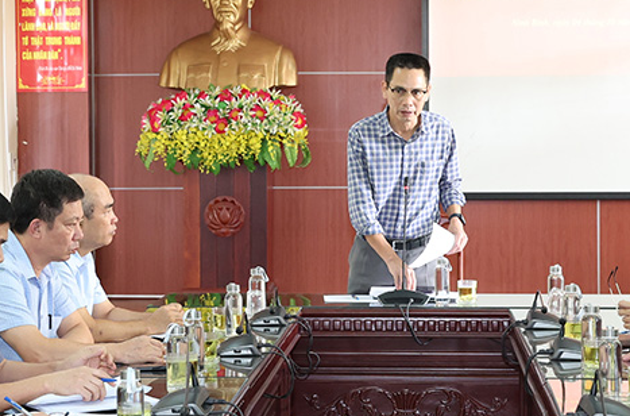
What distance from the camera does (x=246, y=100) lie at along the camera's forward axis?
6707mm

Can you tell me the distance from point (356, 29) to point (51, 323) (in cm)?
430

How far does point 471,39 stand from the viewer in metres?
7.68

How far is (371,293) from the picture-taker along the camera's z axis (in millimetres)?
4733

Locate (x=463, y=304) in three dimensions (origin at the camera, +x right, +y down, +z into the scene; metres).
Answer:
(0.53, 0.35, 4.48)

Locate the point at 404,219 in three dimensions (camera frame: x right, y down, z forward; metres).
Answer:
(0.37, 0.05, 5.22)

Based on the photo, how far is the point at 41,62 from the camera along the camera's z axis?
782 centimetres

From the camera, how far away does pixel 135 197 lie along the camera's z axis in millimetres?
7980

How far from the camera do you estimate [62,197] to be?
359 centimetres

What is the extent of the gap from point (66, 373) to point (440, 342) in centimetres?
174

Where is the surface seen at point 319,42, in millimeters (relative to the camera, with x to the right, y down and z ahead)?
(26, -1037, 7829)

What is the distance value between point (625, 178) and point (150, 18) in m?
3.13

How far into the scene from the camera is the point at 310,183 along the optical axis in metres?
7.91

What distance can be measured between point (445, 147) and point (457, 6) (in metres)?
2.58

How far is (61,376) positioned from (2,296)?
0.80 meters

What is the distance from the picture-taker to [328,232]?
7.91 m

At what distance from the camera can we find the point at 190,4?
25.8ft

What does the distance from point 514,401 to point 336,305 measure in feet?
2.32

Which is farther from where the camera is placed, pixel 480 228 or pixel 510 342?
pixel 480 228

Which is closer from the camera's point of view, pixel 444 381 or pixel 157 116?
pixel 444 381
